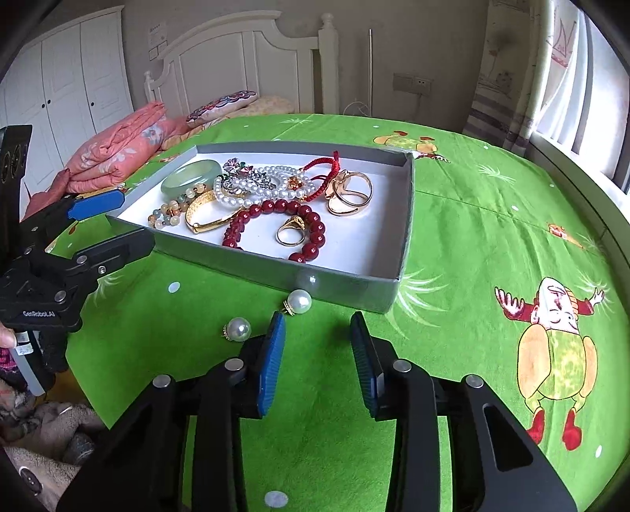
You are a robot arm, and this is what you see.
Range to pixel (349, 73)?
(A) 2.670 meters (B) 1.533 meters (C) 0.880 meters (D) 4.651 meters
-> (C) 0.880 meters
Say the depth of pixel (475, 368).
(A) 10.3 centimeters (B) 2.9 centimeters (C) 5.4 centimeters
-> (A) 10.3 centimeters
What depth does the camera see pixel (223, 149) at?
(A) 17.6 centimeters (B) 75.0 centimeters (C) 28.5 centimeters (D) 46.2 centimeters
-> (C) 28.5 centimeters
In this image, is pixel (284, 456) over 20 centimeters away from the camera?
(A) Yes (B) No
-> (B) No
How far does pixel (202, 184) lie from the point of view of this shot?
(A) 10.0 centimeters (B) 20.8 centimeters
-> (B) 20.8 centimeters
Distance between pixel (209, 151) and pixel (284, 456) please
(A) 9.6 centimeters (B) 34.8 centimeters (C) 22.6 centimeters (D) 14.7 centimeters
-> (B) 34.8 centimeters
